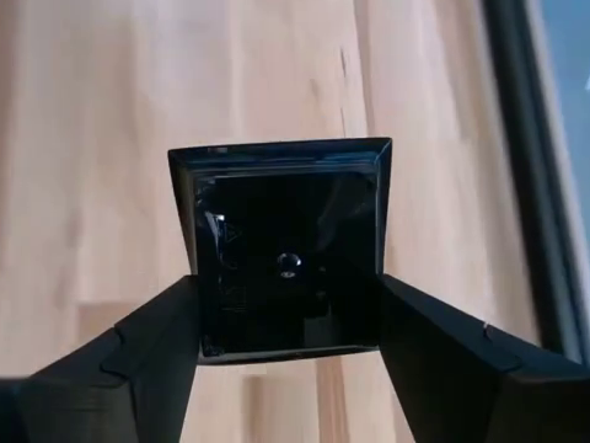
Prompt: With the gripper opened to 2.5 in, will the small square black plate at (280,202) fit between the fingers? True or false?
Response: True.

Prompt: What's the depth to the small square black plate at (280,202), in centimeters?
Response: 9.7 cm.

